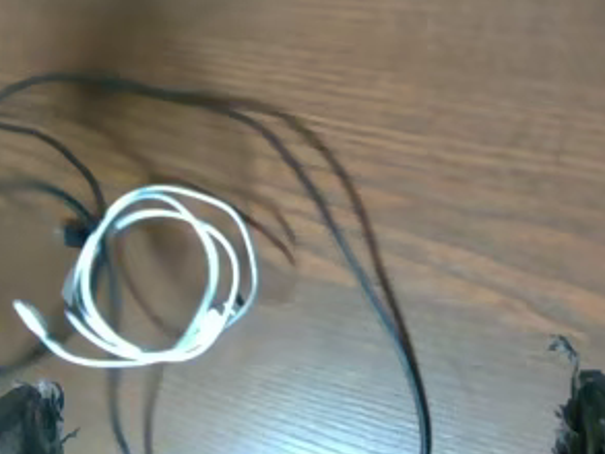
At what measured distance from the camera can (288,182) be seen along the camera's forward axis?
0.397 m

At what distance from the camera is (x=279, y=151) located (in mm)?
401

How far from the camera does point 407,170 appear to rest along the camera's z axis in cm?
37.4

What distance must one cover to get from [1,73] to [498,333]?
0.386 m

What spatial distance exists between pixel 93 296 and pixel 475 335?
23.9 centimetres

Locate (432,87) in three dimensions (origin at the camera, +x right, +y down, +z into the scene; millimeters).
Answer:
(73, -78, 375)

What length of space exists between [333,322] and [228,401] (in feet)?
0.259

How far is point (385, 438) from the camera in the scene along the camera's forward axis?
0.361 metres

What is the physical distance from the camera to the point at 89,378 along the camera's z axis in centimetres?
42.6

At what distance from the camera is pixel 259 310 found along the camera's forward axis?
0.394 meters

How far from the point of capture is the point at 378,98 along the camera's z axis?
1.261 ft

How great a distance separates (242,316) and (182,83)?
0.507ft

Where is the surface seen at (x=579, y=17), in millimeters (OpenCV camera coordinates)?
(146, -111, 353)

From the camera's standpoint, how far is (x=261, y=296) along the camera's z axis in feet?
1.293

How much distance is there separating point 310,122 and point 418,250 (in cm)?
9.9

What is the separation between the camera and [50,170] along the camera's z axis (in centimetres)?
45.5

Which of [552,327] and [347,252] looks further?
[347,252]

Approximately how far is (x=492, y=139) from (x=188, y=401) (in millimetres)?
231

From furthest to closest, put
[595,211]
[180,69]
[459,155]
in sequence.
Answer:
[180,69] → [459,155] → [595,211]

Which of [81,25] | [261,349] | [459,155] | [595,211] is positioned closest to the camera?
[595,211]

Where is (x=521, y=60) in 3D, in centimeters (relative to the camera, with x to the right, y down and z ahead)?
(11.8, -9.0, 36.0)

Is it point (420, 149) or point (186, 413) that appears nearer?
point (420, 149)

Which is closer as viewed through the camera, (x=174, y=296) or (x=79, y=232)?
(x=174, y=296)
